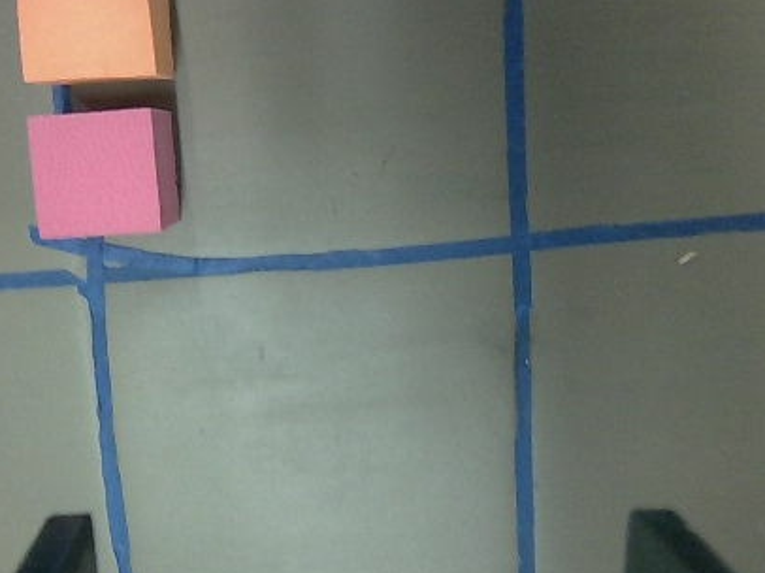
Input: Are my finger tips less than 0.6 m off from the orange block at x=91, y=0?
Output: Yep.
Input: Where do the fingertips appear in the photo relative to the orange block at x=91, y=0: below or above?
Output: Below.
